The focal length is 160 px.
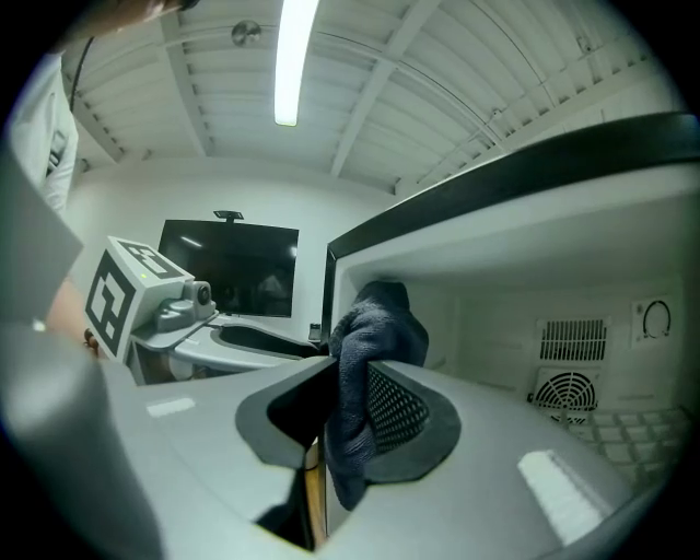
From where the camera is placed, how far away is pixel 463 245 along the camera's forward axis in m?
0.062

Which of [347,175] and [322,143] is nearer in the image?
[322,143]

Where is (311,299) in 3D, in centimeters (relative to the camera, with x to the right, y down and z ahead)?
(-43.1, 22.2, 161.6)

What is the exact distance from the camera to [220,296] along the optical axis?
1051 millimetres

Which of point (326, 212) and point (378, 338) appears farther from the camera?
point (326, 212)

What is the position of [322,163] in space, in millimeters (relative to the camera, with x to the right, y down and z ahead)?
(-423, -1499, 1910)

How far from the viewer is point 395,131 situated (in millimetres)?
1438

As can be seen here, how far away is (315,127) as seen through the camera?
141.3cm

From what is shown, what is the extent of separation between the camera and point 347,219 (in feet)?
6.238

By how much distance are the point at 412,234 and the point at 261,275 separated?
1.329 m

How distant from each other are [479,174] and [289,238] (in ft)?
4.554

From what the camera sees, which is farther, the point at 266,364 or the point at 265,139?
the point at 265,139

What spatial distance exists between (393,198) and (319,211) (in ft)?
3.659

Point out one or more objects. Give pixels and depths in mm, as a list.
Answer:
- dark cloth (378, 323): 102 mm

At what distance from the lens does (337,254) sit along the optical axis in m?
0.136

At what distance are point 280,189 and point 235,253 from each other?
986mm

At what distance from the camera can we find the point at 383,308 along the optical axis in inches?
4.30

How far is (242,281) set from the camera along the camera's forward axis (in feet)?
3.679
